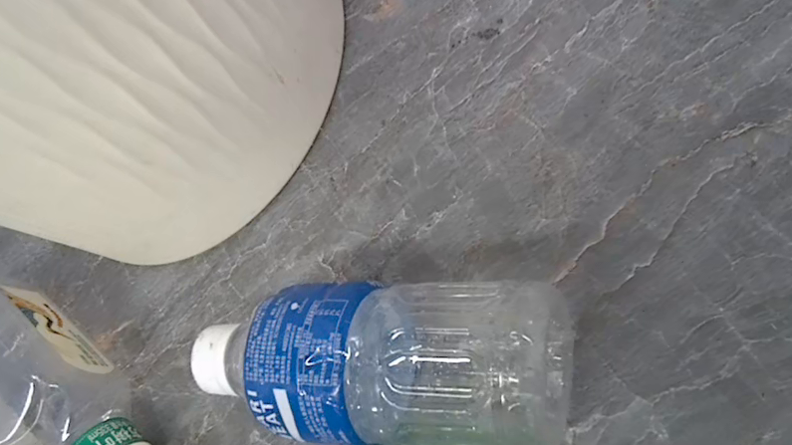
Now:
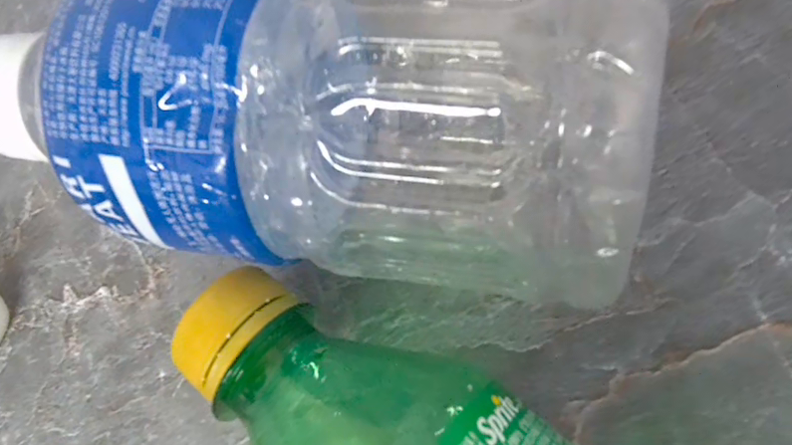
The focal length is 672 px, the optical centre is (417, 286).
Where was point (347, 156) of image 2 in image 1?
[401, 385]
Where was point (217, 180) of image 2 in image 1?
[334, 399]
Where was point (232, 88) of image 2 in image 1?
[343, 353]
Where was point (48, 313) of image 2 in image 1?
out of view
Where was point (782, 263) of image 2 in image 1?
[660, 438]
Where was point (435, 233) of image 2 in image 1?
[447, 422]
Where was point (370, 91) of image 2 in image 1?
[411, 352]
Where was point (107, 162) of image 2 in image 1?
[276, 392]
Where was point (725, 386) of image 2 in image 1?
out of view
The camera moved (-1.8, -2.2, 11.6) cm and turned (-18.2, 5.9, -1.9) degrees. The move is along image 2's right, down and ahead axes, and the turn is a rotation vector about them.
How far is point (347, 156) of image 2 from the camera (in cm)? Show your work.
Same point in image 1: (401, 385)
Lens distortion: small, but non-square pixels can throw off triangulation
Estimated depth ≈ 12.1 cm
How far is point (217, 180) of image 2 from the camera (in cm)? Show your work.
Same point in image 1: (334, 399)
Lens distortion: small
Corrected for the turn = (334, 399) rotated by (18.2, -5.9, 1.9) degrees = (262, 180)
Shift in x = 262 − 217 = 45 px
Pixels from centre = 262 − 417 = -155 px
Depth = (focal length × move right − pixels from centre × move ahead) ÷ shift = (672 × (-1.8) − (-155) × 11.6) ÷ 45 = (-1209.6 − (-1798)) ÷ 45 = 588.4 ÷ 45 = 13.1 cm
